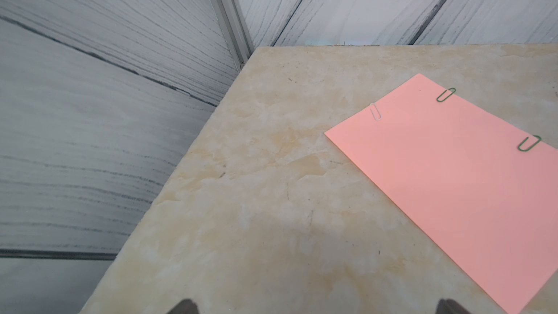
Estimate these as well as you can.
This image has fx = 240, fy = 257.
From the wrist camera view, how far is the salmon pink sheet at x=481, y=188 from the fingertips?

approximately 18.4 centimetres

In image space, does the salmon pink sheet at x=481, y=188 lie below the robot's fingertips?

no

